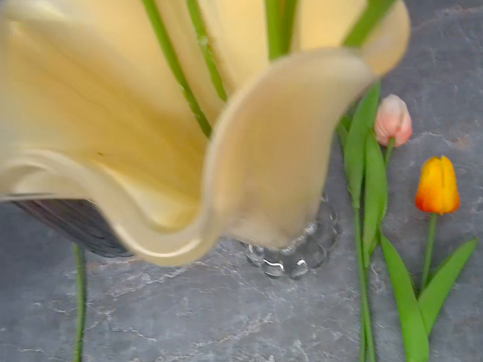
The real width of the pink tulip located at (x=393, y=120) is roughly 3.2 cm.
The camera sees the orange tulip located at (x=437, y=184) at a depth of 26.4 cm.
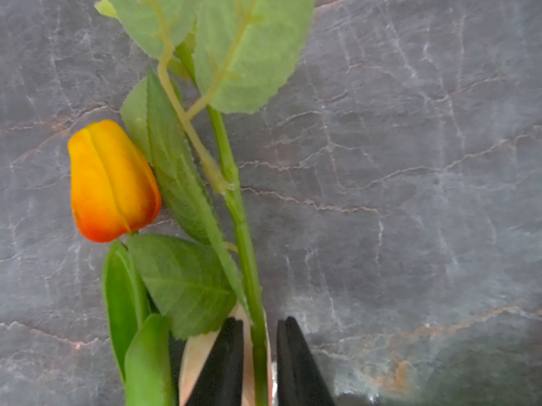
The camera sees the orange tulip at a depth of 10.3 cm.
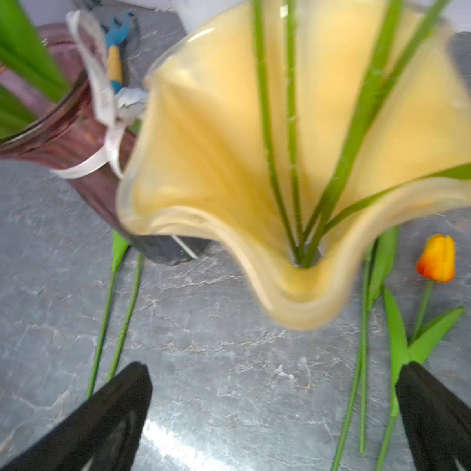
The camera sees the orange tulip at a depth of 26.0 cm.
